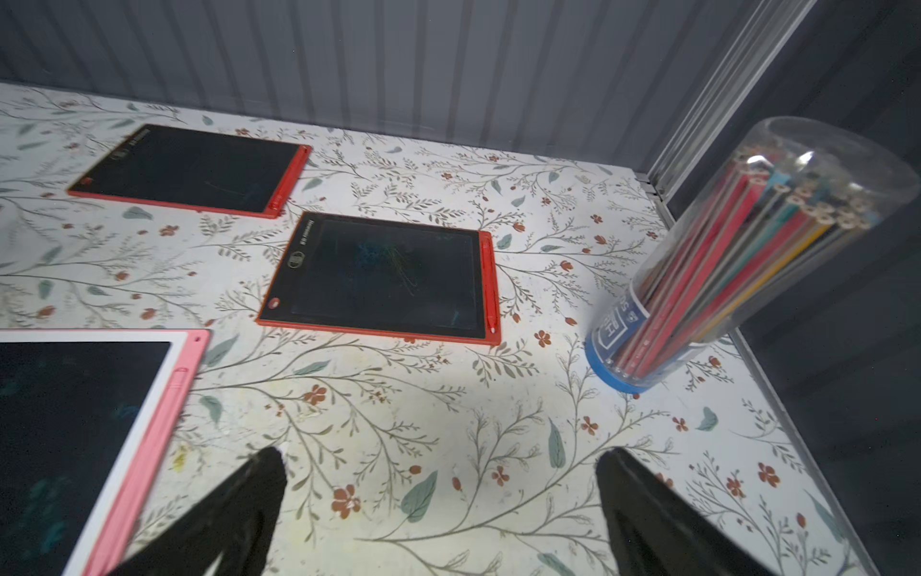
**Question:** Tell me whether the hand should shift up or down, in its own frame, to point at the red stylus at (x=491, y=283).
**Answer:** down

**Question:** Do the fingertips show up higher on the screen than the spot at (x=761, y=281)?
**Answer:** no

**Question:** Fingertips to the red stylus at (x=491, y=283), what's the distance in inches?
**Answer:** about 10.3 inches

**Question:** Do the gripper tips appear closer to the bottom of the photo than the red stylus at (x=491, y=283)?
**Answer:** yes

